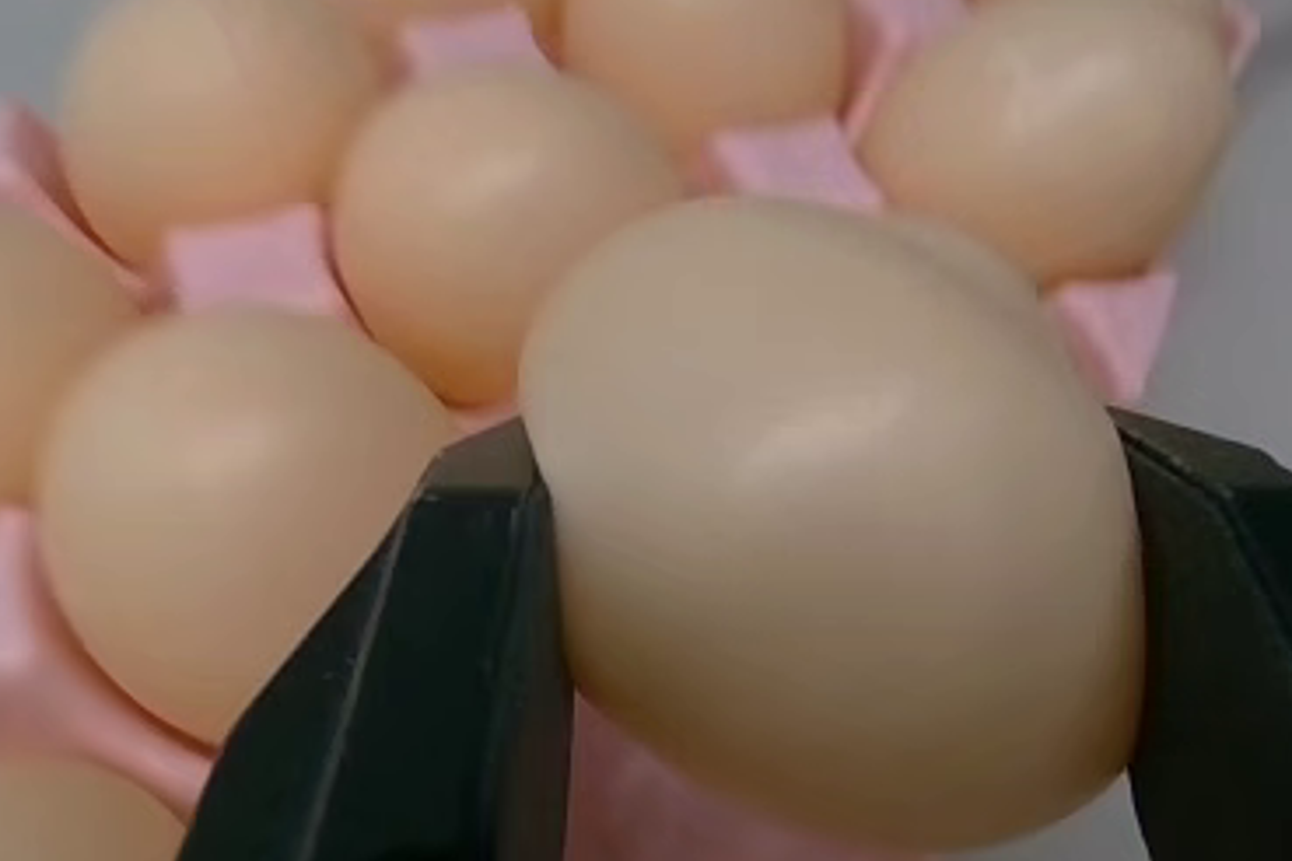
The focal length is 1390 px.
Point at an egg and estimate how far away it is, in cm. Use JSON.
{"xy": [845, 512], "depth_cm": 8.0}
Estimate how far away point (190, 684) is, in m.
0.112
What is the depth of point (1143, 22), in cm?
16.7
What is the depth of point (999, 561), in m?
0.081
